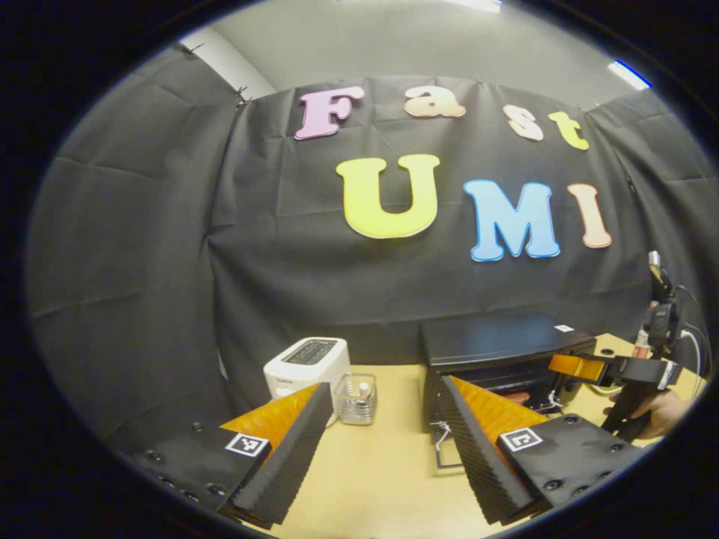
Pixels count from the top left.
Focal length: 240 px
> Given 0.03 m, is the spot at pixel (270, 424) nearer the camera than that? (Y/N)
N.
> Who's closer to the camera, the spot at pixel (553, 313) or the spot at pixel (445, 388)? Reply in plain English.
Depth-wise, of the spot at pixel (553, 313) and the spot at pixel (445, 388), the nearer is the spot at pixel (445, 388).
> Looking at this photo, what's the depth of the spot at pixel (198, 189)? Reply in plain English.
From the viewpoint of this photo, the spot at pixel (198, 189) is 0.662 m away.
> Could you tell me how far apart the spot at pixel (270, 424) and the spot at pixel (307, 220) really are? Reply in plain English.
The real-world distance between the spot at pixel (270, 424) and the spot at pixel (307, 220) is approximately 0.730 m.
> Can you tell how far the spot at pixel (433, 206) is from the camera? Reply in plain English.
From where the picture was taken, the spot at pixel (433, 206) is about 0.710 m away.
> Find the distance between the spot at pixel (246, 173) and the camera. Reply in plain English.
The scene depth at the spot at pixel (246, 173) is 0.797 m.
